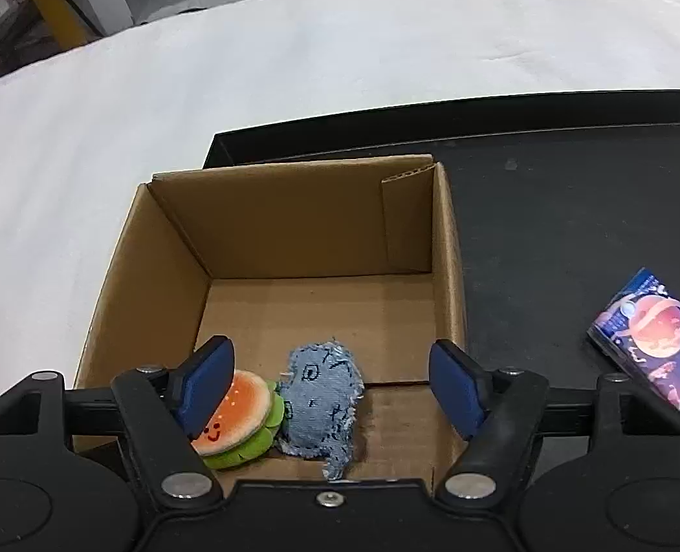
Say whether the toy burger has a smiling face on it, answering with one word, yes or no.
Yes
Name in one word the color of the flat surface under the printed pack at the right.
Black
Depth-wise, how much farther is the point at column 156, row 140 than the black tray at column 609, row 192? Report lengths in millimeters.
The point at column 156, row 140 sits 149 mm further back.
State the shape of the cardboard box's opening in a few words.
Roughly rectangular
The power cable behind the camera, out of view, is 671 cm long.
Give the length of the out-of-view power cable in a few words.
671 cm
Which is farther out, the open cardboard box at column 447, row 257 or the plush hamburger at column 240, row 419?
The plush hamburger is the farther one.
